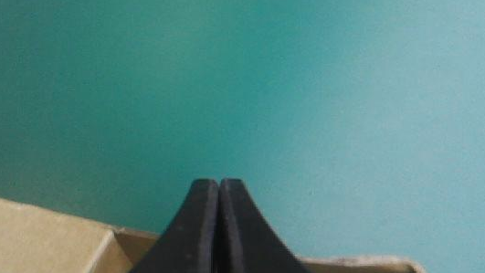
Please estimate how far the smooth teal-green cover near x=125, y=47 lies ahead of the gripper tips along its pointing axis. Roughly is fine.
Roughly 33 cm ahead of the tips.
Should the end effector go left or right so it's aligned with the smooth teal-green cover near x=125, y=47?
Left.
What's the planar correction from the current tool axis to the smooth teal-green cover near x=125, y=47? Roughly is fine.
Move 9 cm left and 4 cm down.
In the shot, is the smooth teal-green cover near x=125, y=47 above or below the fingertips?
The smooth teal-green cover near x=125, y=47 appears above the fingertips in the shot.
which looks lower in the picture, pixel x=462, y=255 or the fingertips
In the picture, pixel x=462, y=255 appears lower than the fingertips.
